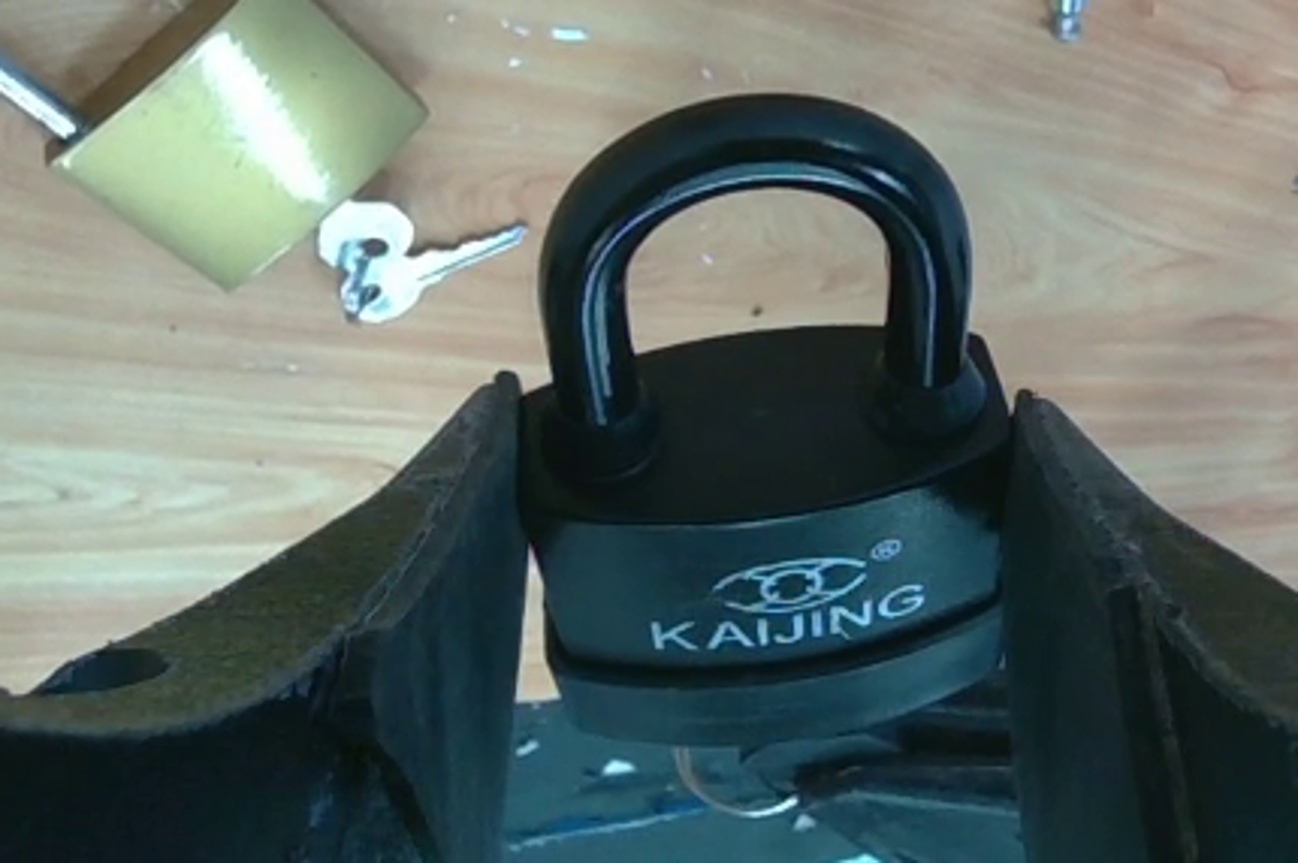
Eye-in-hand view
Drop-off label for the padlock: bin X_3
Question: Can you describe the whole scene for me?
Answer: Two dark gripper jaws reach in from the bottom corners, with a black KAIJING padlock between them. Behind it is a light wood-grain surface with a gold-coloured padlock and a pair of silver keys at the upper left. A small metal piece and a few pale specks also lie on the surface.

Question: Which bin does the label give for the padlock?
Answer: Bin X_3

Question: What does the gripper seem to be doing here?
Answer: It seems to be gripping or lining up on a padlock between its two jaws.

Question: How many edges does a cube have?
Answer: Twelve edges

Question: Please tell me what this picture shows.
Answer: A black padlock sits between two dark gripper jaws above a wood-grain surface, with a gold-coloured padlock and silver keys nearby.

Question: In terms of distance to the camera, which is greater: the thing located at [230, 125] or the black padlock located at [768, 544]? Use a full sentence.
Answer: Of the thing located at [230, 125] and the black padlock located at [768, 544], the more distant from the viewpoint is the thing located at [230, 125].

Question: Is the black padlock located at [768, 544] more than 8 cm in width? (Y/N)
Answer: N

